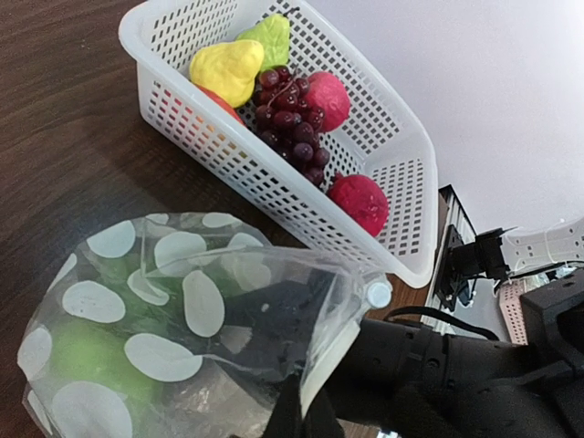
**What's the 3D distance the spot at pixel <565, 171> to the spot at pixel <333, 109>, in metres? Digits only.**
0.592

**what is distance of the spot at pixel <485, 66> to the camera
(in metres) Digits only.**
0.482

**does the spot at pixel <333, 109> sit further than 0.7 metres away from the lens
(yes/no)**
No

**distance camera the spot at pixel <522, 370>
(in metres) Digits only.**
0.103

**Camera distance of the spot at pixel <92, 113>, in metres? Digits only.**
0.220

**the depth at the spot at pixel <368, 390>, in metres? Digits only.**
0.121

